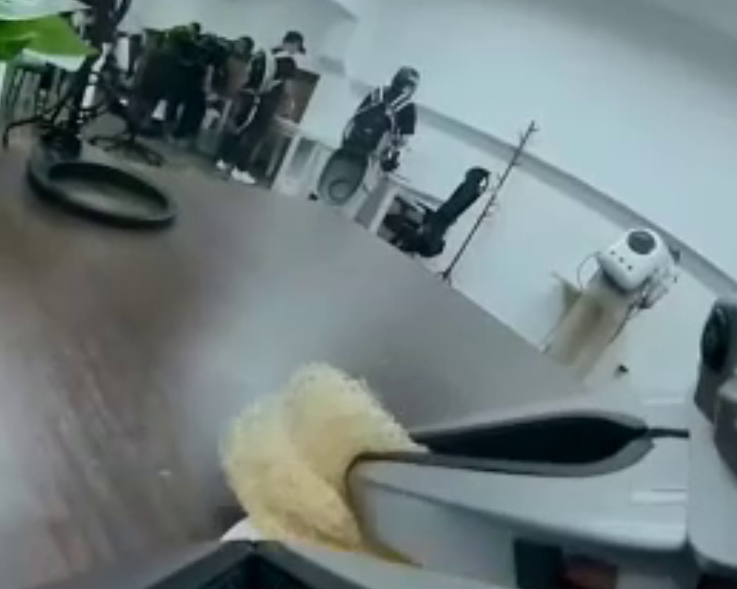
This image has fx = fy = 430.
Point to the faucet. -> can't see any faucet
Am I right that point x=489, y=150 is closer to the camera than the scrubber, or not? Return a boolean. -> false
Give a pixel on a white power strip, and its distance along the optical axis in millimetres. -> can't see any white power strip
